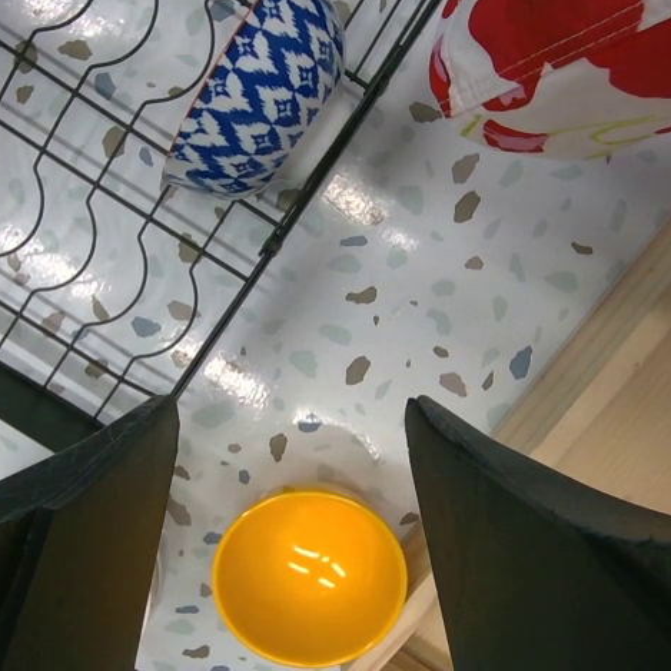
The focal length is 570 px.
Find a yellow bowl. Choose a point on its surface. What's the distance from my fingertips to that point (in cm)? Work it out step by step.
Where the fingertips would meet: pixel (289, 404), depth ≈ 14.9 cm
Yellow bowl: pixel (309, 570), depth ≈ 35.4 cm
Ahead = object depth - fingertip depth = 35.4 - 14.9 = 20.5 cm
Right of the fingertips ≈ 1.1 cm
Down from the fingertips ≈ 13.0 cm
Distance = sqrt(ahead^2 + right^2 + down^2) = sqrt(20.5^2 + 1.1^2 + 13.0^2) = 24.3 cm
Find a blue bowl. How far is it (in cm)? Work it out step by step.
Pixel: (278, 70)
Edges: (213, 66), (306, 127)
Span in the image = sqrt((306 - 213)^2 + (127 - 66)^2) = 111 px
True span ≈ 4.6 cm
Distance from the camera = focal length * true span / span in the image = 570 * 4.6 / 111 = 23.6 cm
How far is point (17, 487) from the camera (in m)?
0.085
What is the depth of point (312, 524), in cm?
34.6
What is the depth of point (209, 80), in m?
0.213
